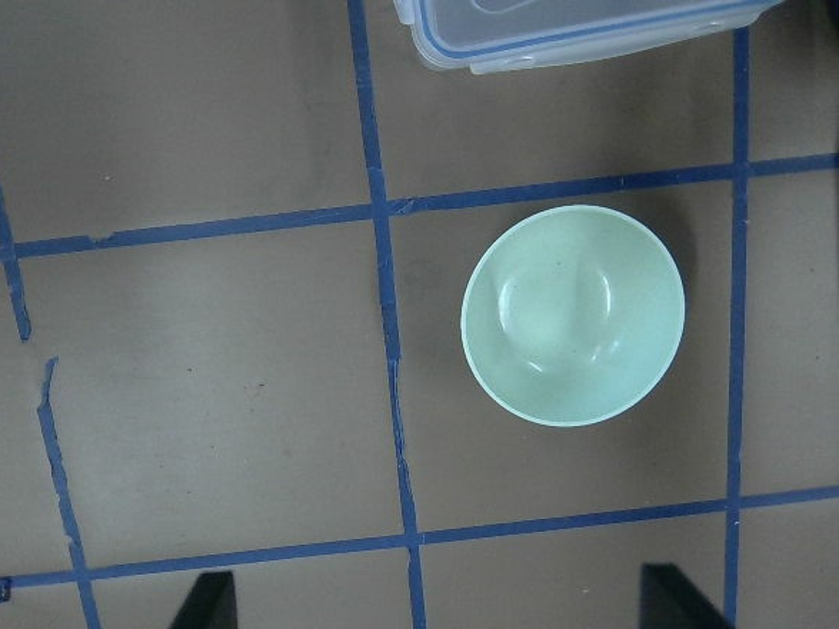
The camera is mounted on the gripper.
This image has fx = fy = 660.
**Fingertips to the green bowl at pixel x=573, y=306, what's the distance? Round it. Don't use digits.**
Thirteen inches.

